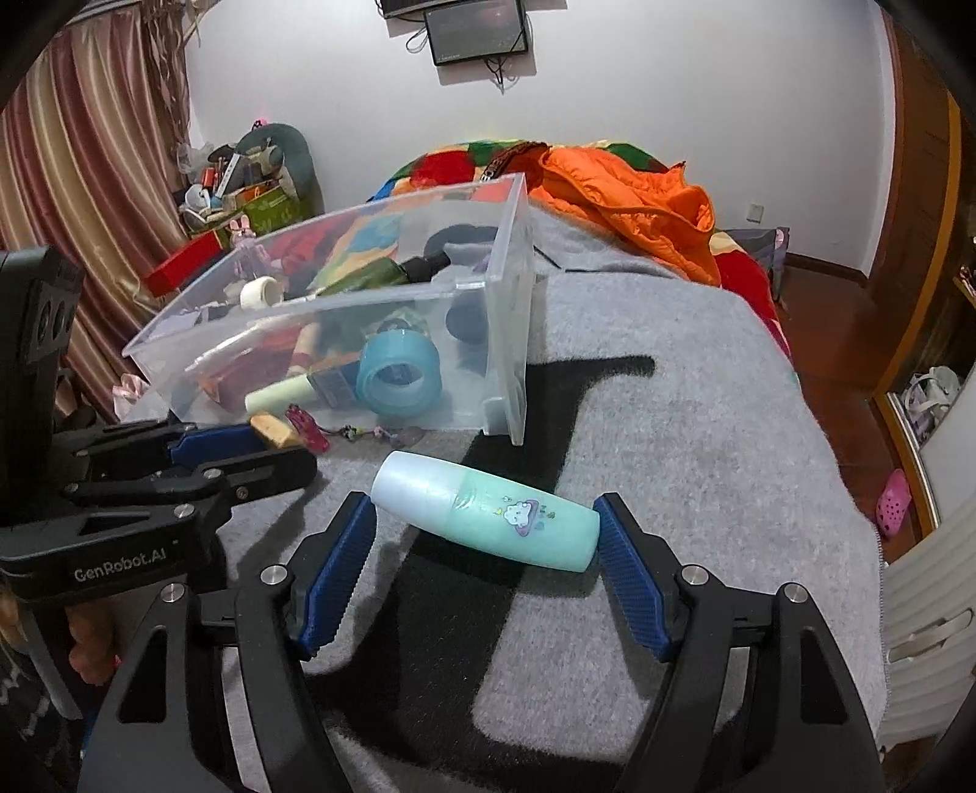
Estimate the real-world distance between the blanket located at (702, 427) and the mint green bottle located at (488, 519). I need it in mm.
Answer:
102 mm
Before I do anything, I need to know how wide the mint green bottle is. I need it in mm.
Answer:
23 mm
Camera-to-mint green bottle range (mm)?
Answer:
106 mm
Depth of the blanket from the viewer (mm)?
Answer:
142 mm
